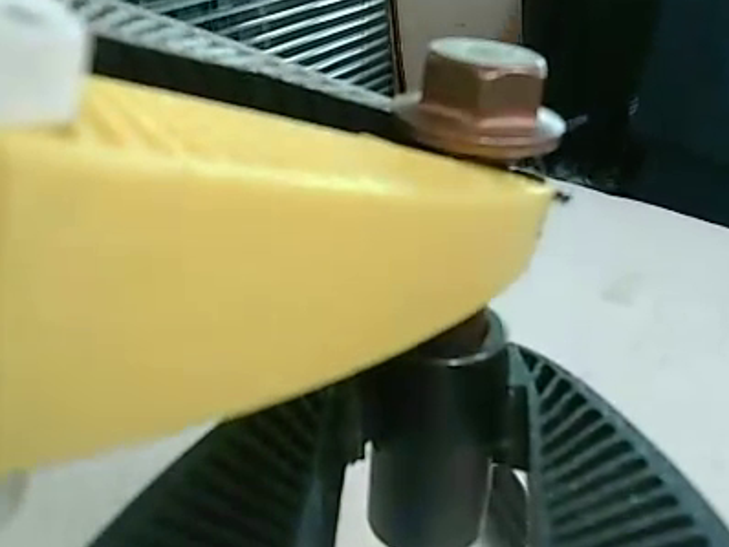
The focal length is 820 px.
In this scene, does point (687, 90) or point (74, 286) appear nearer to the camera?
point (74, 286)

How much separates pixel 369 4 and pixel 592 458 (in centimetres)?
136.5

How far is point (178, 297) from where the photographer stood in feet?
0.208

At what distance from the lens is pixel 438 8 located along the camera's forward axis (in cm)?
146.2

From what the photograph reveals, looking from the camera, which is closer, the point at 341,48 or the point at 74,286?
the point at 74,286

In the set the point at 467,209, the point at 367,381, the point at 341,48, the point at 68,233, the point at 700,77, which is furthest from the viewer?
the point at 341,48

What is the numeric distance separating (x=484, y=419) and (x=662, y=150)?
1.439 feet

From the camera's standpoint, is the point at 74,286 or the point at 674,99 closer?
the point at 74,286

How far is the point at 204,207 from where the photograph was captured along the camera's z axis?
62 millimetres

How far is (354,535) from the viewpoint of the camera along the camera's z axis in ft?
0.867

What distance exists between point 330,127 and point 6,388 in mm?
50

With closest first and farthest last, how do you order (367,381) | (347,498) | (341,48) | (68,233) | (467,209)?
(68,233) < (467,209) < (367,381) < (347,498) < (341,48)

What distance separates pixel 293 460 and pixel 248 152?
0.049 metres

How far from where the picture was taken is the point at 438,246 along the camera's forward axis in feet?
0.276

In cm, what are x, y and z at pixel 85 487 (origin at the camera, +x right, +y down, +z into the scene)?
(-8.8, 6.8, 28.3)

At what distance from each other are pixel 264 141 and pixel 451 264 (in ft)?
0.088

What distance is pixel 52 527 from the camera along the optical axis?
27.1 centimetres

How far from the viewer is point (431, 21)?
4.798 feet

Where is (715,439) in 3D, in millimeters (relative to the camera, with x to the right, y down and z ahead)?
(128, 61, 294)

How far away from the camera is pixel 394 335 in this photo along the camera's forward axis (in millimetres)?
86

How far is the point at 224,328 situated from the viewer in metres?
0.068

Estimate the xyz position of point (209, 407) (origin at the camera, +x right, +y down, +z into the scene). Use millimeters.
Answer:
(-12, 11, 70)

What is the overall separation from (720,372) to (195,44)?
289mm
